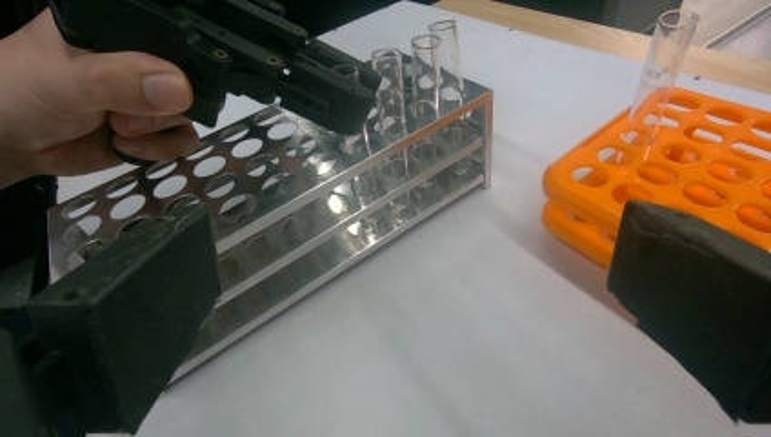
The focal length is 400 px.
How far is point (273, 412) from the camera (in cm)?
19.3
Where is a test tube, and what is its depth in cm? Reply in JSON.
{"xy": [679, 22], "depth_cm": 17.0}
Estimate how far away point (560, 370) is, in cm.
18.7
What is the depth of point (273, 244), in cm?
21.2
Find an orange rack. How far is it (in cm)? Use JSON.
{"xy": [699, 173], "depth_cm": 19.5}
